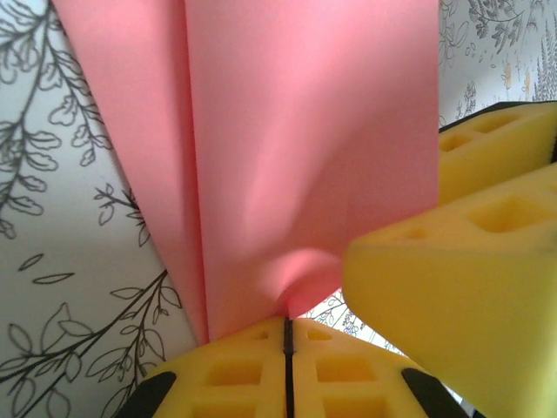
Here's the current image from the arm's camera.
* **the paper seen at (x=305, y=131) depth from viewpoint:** 2.9 in.
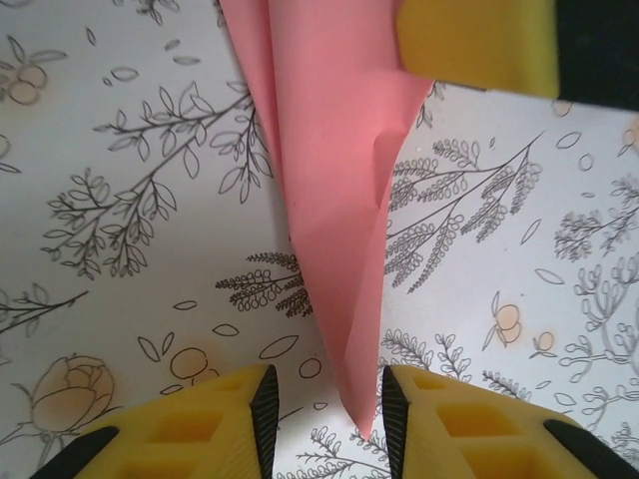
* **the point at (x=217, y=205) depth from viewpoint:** 3.8 in.
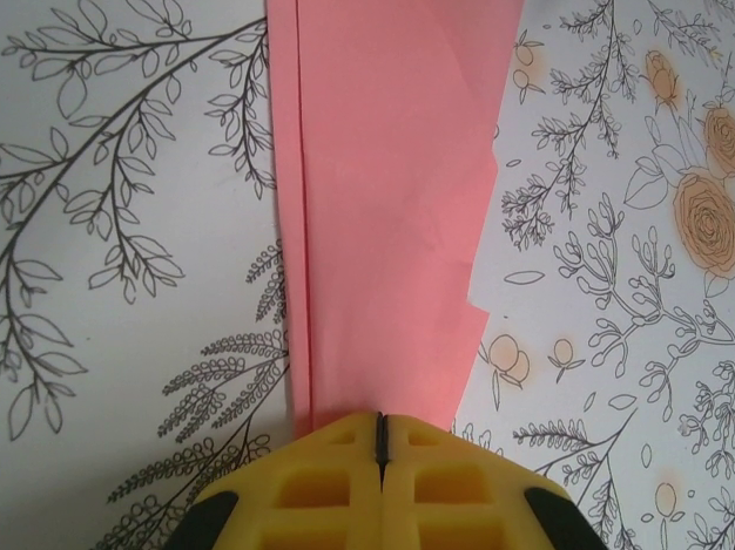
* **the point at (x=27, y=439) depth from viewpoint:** 2.9 in.
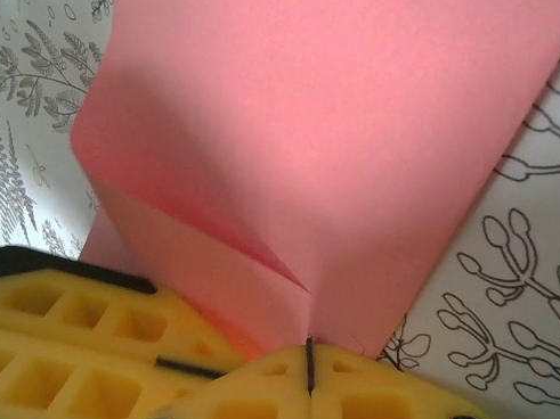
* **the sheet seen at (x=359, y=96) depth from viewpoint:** 2.7 in.
